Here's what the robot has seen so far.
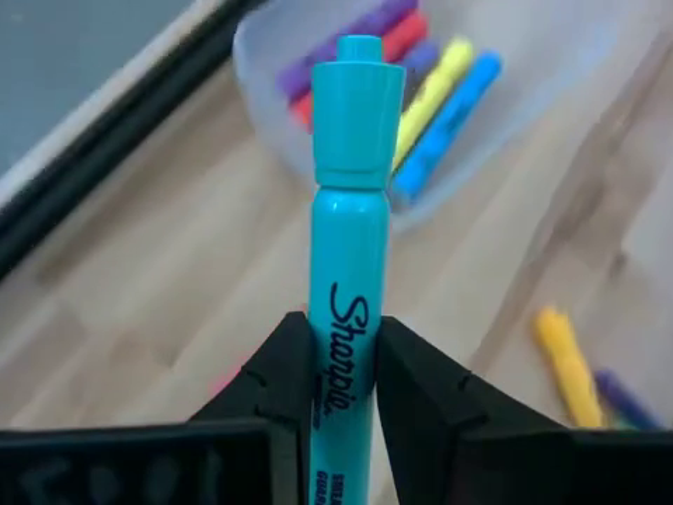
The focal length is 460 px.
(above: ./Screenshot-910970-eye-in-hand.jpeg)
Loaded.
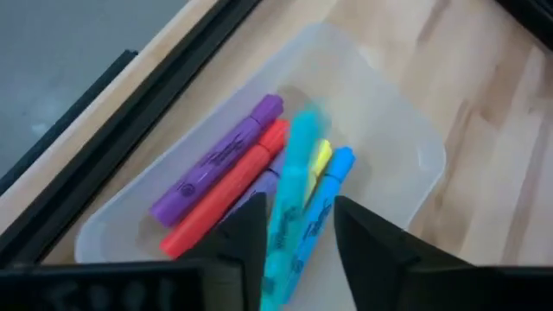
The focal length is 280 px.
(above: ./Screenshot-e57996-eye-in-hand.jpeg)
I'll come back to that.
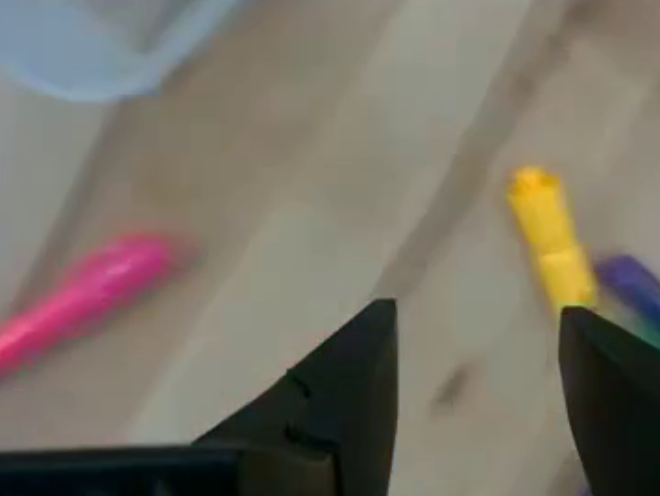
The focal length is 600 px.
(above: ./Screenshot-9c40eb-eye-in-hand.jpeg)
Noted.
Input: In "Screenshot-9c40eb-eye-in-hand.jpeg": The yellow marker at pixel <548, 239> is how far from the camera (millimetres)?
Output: 198 millimetres
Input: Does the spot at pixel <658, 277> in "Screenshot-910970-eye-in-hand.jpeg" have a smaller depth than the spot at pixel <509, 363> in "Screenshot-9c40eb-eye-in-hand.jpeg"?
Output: No
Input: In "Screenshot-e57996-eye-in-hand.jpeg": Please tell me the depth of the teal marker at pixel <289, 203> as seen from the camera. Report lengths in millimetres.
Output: 178 millimetres
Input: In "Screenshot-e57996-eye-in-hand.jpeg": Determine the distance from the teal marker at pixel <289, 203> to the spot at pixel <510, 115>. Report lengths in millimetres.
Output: 270 millimetres
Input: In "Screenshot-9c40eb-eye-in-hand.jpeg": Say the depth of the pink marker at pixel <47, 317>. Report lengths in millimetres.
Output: 196 millimetres
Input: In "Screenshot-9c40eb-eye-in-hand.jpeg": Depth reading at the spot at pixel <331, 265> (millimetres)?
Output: 202 millimetres
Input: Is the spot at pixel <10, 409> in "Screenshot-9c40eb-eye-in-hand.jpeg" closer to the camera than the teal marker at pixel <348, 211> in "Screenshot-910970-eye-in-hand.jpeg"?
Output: No
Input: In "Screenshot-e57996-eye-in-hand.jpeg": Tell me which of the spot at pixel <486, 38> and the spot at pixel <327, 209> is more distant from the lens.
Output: The spot at pixel <486, 38>
